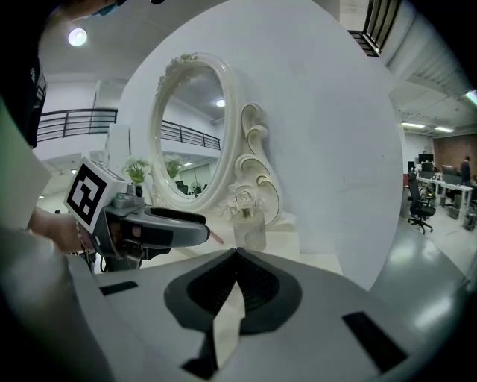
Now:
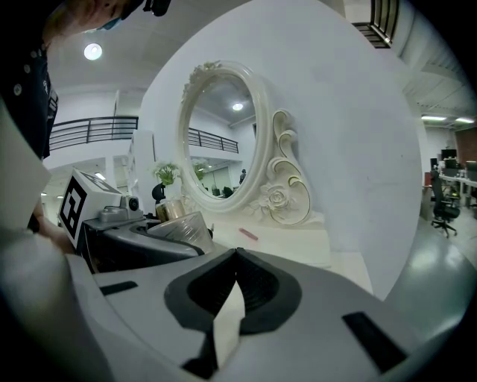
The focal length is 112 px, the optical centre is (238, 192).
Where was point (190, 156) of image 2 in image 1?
[164, 152]
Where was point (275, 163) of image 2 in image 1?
[242, 160]
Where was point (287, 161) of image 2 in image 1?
[255, 159]
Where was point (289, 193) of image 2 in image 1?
[257, 193]
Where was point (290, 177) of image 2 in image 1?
[258, 176]
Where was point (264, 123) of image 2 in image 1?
[232, 117]
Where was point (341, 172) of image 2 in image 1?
[314, 172]
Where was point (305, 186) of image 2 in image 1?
[274, 185]
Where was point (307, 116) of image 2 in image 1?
[280, 111]
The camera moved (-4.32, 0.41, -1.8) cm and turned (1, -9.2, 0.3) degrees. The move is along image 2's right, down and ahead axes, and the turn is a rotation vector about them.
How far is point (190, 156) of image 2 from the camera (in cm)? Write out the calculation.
Match in image 1: (164, 152)
Lens distortion: too large to triangulate
Estimated depth ≈ 58.4 cm
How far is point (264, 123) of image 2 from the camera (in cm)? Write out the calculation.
Match in image 1: (232, 117)
Lens distortion: too large to triangulate
Estimated depth ≈ 27.3 cm
